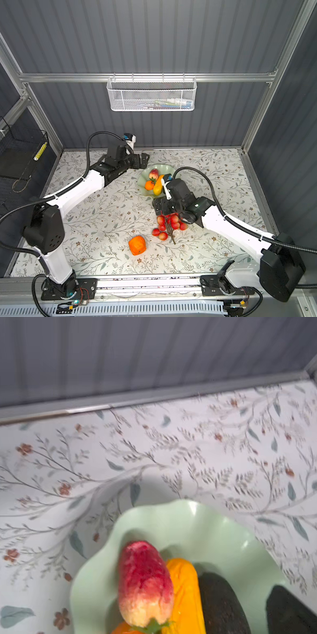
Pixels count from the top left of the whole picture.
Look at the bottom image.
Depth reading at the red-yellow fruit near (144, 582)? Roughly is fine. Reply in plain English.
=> Close to 25 centimetres.
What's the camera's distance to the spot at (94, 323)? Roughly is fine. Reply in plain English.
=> Maybe 33 centimetres.
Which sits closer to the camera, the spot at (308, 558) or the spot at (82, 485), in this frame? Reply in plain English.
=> The spot at (82, 485) is closer.
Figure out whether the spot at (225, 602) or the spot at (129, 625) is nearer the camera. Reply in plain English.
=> The spot at (129, 625) is closer.
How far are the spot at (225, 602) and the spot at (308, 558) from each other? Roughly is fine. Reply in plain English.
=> About 18 centimetres.
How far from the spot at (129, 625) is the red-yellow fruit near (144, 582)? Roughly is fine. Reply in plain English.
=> Around 4 centimetres.
